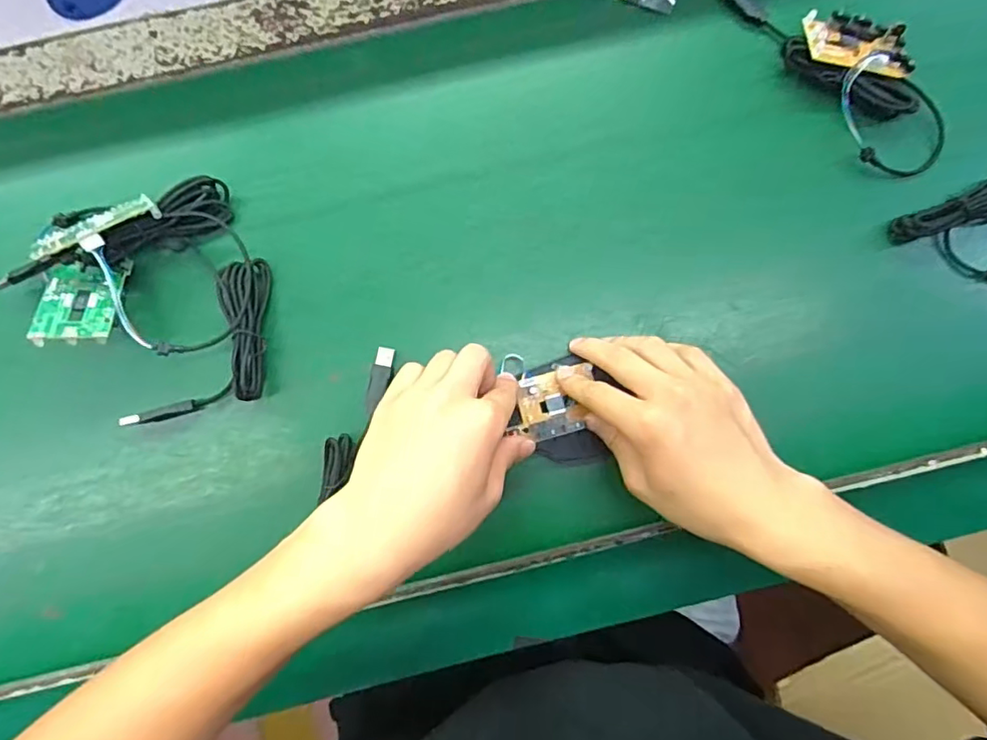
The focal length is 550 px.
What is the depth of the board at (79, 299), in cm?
37.0
